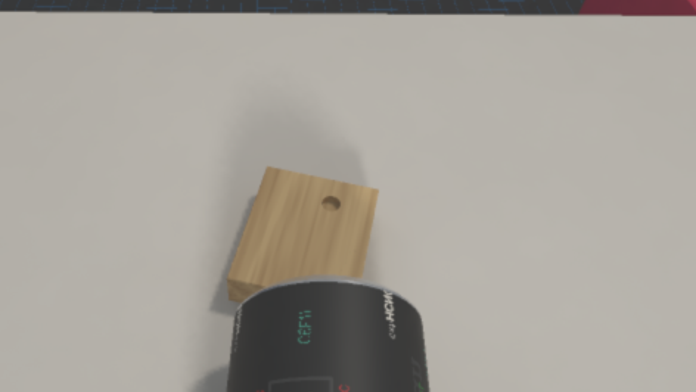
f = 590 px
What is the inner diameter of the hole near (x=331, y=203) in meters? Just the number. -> 0.009
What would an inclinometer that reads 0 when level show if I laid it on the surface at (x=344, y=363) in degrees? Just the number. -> 3
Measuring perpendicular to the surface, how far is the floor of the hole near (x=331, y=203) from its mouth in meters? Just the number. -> 0.004
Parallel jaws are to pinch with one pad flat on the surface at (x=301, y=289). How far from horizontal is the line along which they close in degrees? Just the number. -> 71
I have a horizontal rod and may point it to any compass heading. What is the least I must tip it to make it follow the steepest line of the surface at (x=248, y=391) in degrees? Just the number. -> 49
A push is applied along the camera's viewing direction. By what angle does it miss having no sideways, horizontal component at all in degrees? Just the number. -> 38
